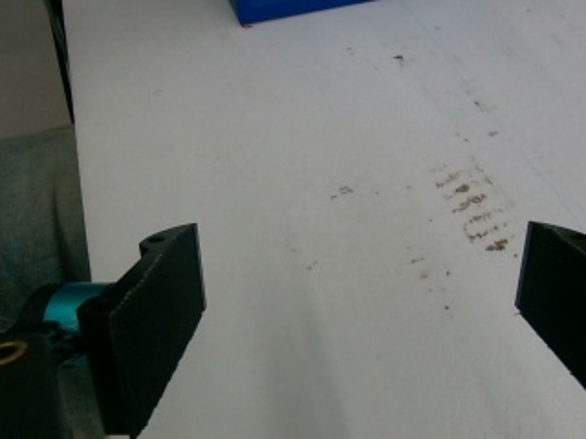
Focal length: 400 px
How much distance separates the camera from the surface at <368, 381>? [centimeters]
21 centimeters.

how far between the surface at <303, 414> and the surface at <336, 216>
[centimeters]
12 centimeters.

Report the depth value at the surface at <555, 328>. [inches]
3 inches.

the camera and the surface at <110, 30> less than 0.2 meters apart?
No.

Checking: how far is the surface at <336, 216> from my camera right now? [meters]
0.26 meters.

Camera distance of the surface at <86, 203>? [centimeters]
26 centimeters.

